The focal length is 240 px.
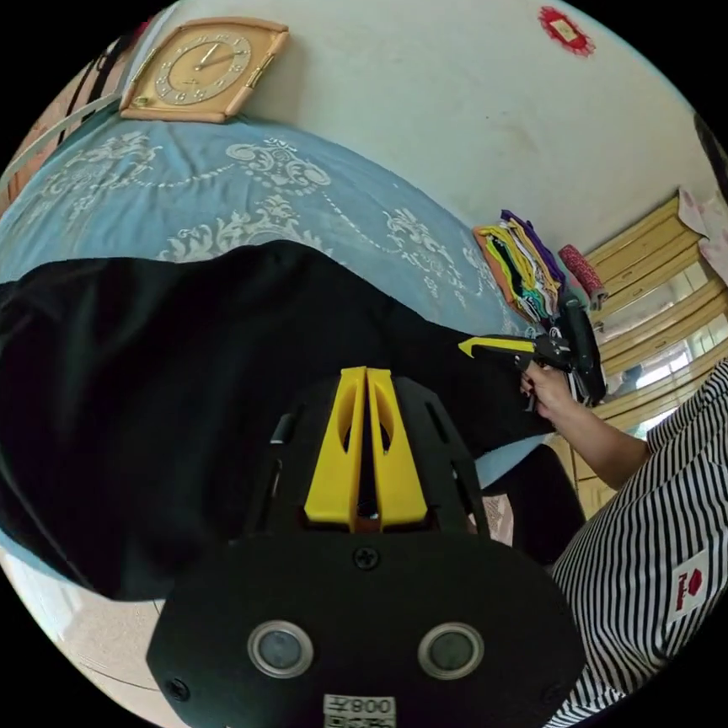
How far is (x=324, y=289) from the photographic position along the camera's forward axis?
1.297 feet

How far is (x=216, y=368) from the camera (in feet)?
0.87

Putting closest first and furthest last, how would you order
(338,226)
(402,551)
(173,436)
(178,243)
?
(402,551) → (173,436) → (178,243) → (338,226)

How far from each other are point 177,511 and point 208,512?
0.04m

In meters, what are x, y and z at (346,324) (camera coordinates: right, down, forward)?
(-0.030, -0.068, 0.403)

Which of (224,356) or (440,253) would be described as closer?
(224,356)

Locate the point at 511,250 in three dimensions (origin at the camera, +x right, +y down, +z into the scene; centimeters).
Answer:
(83.0, -65.6, 110.2)

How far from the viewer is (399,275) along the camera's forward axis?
24.60 inches

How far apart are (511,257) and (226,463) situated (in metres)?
1.51

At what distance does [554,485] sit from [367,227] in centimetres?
112.3

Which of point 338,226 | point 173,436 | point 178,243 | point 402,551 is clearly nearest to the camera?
point 402,551

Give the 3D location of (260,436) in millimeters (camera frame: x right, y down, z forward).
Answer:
(-130, 89, 269)

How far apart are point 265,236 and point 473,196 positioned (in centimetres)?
136.5

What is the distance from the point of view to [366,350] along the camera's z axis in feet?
1.34

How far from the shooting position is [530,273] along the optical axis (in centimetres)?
102.5

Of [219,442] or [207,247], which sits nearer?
[219,442]

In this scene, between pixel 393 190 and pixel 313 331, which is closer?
pixel 313 331

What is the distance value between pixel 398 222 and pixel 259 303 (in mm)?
689

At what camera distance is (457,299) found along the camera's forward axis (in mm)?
769

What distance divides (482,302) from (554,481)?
2.584ft

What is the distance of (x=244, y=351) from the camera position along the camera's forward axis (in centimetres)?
29.3

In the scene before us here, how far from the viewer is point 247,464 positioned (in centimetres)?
24.6

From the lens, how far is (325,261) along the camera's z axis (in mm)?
406
